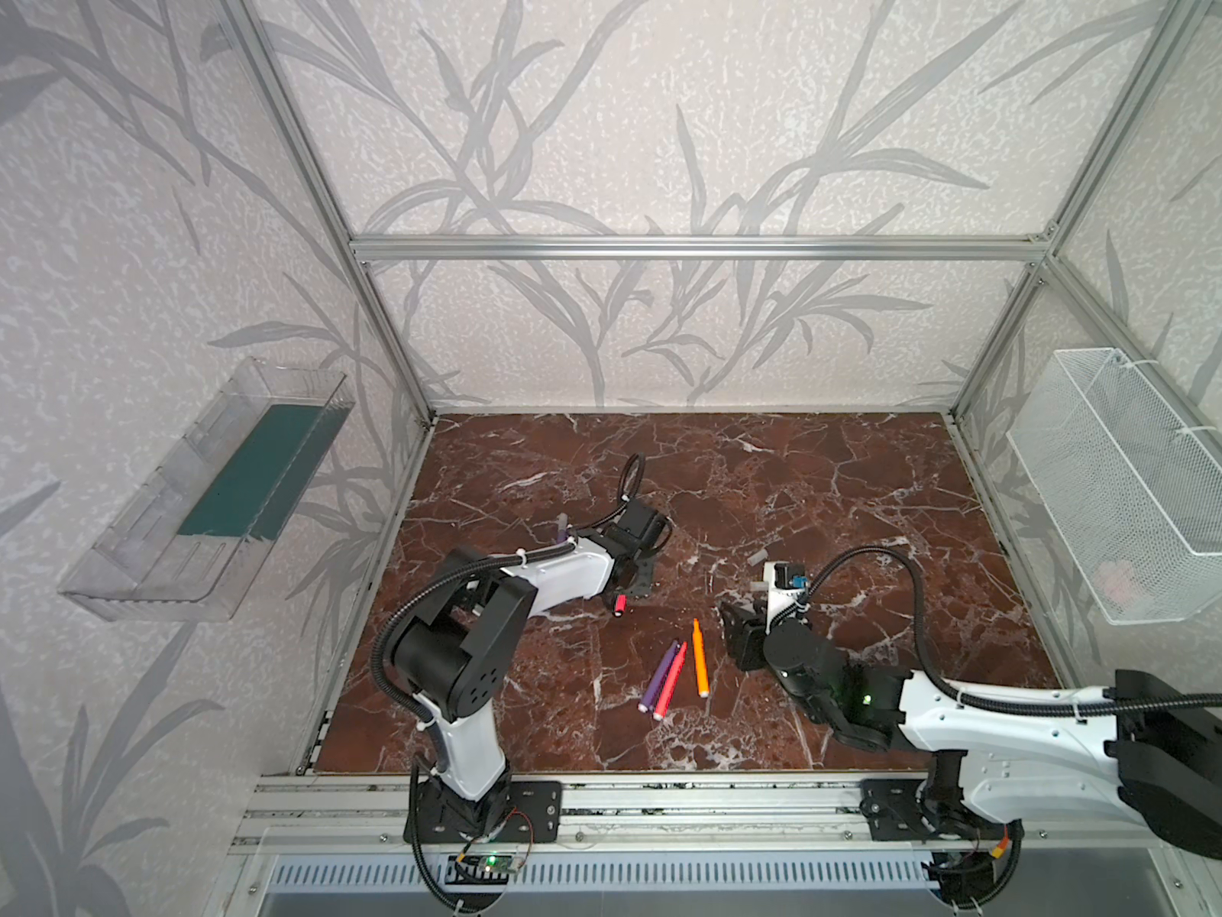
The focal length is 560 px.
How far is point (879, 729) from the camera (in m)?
0.588
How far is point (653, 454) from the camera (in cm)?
116.6
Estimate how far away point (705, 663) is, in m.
0.878
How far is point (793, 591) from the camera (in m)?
0.700
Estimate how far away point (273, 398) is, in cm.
80.8
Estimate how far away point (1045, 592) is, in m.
1.014
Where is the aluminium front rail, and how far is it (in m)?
(599, 812), 0.765 m
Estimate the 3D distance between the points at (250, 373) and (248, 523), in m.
0.282
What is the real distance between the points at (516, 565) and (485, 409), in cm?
79.0
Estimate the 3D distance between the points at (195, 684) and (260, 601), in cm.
12.8
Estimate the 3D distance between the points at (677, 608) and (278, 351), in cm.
72.6
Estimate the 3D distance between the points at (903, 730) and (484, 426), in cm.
97.8
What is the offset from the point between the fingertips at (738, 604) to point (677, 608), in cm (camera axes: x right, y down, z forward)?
-8.5, 4.2, 13.3
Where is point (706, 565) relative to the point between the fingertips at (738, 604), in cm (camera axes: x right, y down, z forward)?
-3.3, -2.2, 18.6
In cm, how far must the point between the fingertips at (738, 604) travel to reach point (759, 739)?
20.0
